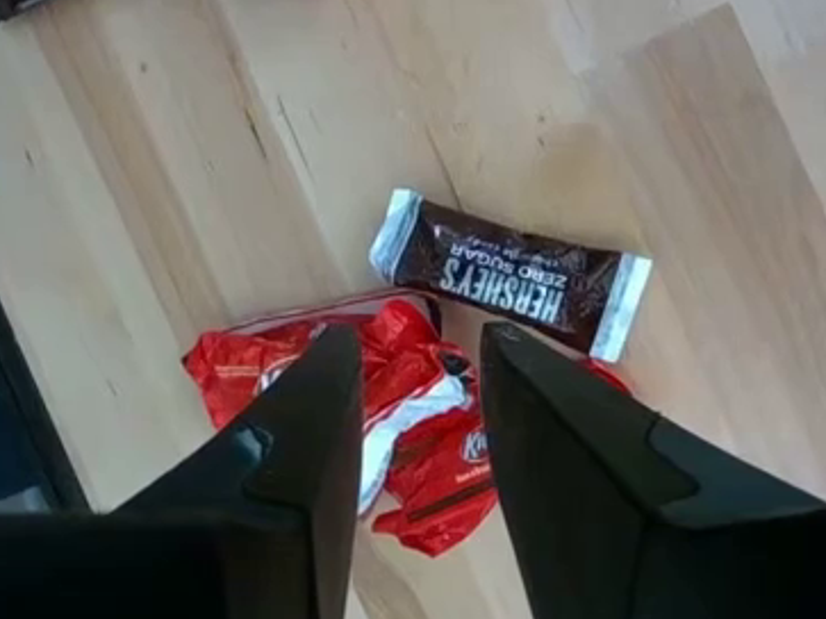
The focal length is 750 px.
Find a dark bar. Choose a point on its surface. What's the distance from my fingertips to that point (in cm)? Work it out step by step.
Where the fingertips would meet: at (440, 365), depth ≈ 10.9 cm
Dark bar: at (519, 276), depth ≈ 20.7 cm
Forward = object depth - fingertip depth = 20.7 - 10.9 = 9.8 cm
Right of the fingertips ≈ 3.2 cm
Down from the fingertips ≈ -0.8 cm
Straight-line distance = sqrt(forward^2 + right^2 + down^2) = sqrt(9.8^2 + 3.2^2 + (-0.8)^2) = 10.3 cm
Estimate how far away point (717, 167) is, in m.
0.198
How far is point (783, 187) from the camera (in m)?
0.193
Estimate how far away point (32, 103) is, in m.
0.274
